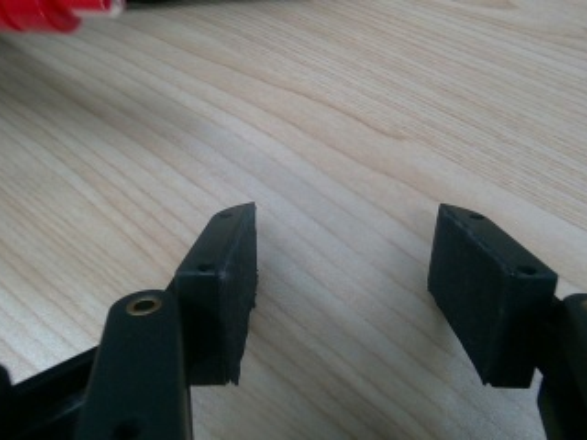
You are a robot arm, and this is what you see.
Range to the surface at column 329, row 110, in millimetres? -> About 140 mm.
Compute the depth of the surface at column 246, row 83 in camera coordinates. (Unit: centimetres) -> About 14.8 cm.
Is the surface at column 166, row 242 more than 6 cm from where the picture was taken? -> yes
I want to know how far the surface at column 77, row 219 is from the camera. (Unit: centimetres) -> 12.1 cm from the camera.
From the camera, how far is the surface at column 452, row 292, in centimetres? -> Roughly 8.2 cm.
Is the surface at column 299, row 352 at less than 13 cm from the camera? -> yes
